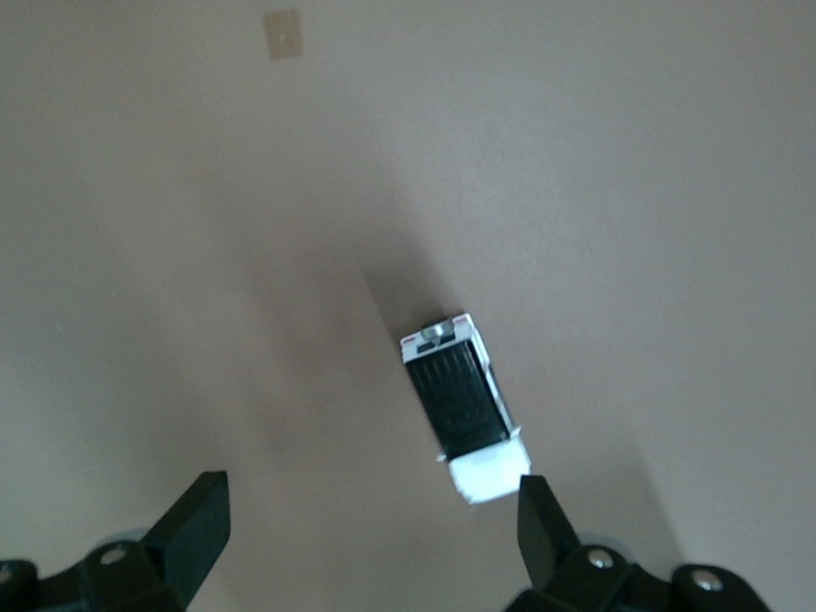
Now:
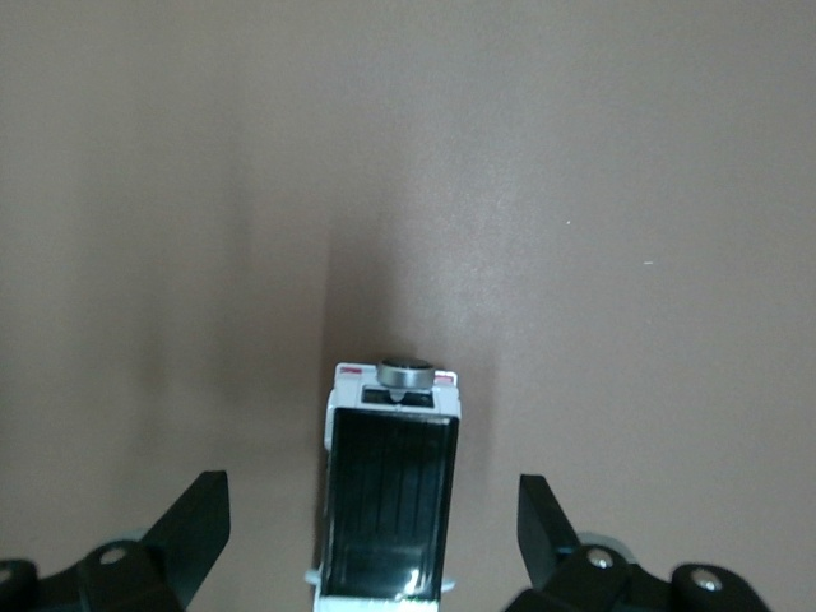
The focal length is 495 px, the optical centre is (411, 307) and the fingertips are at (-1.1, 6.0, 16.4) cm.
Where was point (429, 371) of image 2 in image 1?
[448, 320]
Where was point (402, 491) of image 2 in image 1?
[460, 388]
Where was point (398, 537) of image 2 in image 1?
[471, 414]
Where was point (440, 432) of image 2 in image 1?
[465, 350]
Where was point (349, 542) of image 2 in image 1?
[446, 428]
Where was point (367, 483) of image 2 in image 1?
[440, 393]
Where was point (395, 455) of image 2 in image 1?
[447, 372]
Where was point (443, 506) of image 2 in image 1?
[486, 388]
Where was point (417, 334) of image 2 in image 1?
[439, 296]
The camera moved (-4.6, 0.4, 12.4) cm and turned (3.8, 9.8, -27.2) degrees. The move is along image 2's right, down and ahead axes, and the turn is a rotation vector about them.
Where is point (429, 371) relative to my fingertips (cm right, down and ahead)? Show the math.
Match in image 1: (448, 320)
Lens distortion: small
Without the rotation = (448, 320) rotated by (-3.8, -9.8, 27.2) degrees = (348, 348)
Shift in x = 348 - 429 = -81 px
Pixels from centre = 348 - 411 = -63 px
Depth = (focal length * move right - pixels from centre * move ahead) / shift = (495 * (-4.6) - (-63) * 12.4) / (-81) = (-2277 - (-781.2)) / (-81) = -1495.8 / (-81) = 18.5 cm
Right of the camera = (x - centre x) * depth / focal length = (429 - 411) * 18.5 / 495 = 0.7 cm
Down from the camera = (y - centre y) * depth / focal length = (371 - 307) * 18.5 / 495 = 2.4 cm
From the fingertips = (right, down, depth) - fingertips = (0.7, 2.4, 18.5) - (-1.1, 6.0, 16.4) = (1.8, -3.6, 2.1) cm
Would the fingertips close on that exact spot? no
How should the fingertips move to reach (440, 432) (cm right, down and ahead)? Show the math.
Match in image 1: (465, 350)
Lens distortion: small
Without the rotation = (465, 350) rotated by (-3.8, -9.8, 27.2) degrees = (350, 382)
Shift in x = 350 - 440 = -90 px
Pixels from centre = 350 - 411 = -61 px
Depth = (focal length * move right - pixels from centre * move ahead) / shift = (495 * (-4.6) - (-61) * 12.4) / (-90) = (-2277 - (-756.4)) / (-90) = -1520.6 / (-90) = 16.9 cm
Right of the camera = (x - centre x) * depth / focal length = (440 - 411) * 16.9 / 495 = 1.0 cm
Down from the camera = (y - centre y) * depth / focal length = (432 - 307) * 16.9 / 495 = 4.3 cm
From the fingertips = (right, down, depth) - fingertips = (1.0, 4.3, 16.9) - (-1.1, 6.0, 16.4) = (2.1, -1.7, 0.5) cm
Would the fingertips close on that exact spot? maybe
